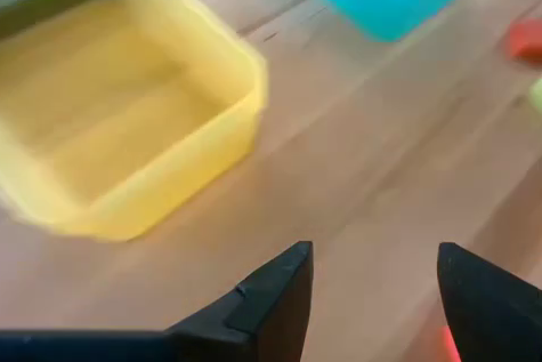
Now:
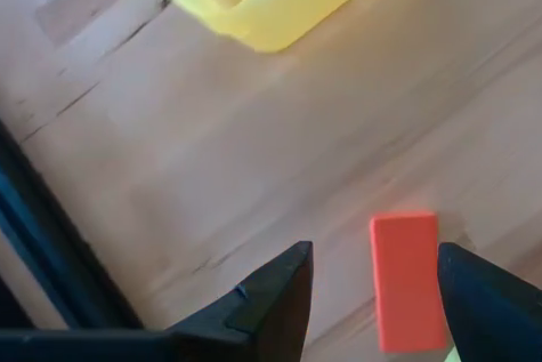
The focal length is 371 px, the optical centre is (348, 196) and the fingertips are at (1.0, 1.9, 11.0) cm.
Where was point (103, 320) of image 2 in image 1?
out of view
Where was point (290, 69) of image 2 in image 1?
[145, 252]
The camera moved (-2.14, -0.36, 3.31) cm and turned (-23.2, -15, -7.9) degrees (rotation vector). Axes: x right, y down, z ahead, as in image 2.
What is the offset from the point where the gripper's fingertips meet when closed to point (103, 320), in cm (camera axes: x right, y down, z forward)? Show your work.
Same point in image 1: out of view, so can't triangulate
Estimated depth ≈ 18.5 cm
Right of the camera ≈ -12.4 cm
Down from the camera ≈ 6.3 cm
Offset = (right, down, depth) − fingertips = (-12.4, 6.3, 18.5) − (1.0, 1.9, 11.0) = (-13.4, 4.4, 7.5) cm
Between the fingers? no
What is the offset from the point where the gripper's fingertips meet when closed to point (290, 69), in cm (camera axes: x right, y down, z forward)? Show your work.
Same point in image 1: (145, 252)
Lens distortion: small, but the point shifts too little to triangulate reliably
Estimated depth ≈ 19.2 cm
Right of the camera = (x − centre x) × depth ÷ focal length = (290 − 348) × 19.2 ÷ 371 = -3.0 cm
Down from the camera = (y − centre y) × depth ÷ focal length = (69 − 196) × 19.2 ÷ 371 = -6.6 cm
Offset = (right, down, depth) − fingertips = (-3.0, -6.6, 19.2) − (1.0, 1.9, 11.0) = (-4.0, -8.5, 8.2) cm
Between the fingers? no
